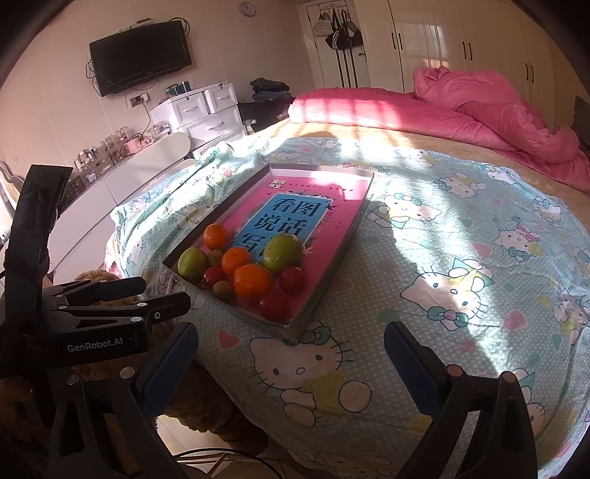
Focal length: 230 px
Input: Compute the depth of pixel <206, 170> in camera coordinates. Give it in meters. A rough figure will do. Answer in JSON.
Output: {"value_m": 0.56}
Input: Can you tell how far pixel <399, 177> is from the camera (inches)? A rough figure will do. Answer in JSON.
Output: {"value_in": 16}
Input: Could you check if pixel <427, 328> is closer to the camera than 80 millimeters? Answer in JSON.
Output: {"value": false}
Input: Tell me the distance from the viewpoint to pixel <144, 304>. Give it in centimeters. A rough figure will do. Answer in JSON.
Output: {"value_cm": 12}
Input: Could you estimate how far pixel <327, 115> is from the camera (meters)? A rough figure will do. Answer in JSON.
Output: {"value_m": 0.76}
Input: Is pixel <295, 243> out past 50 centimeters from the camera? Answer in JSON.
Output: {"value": false}
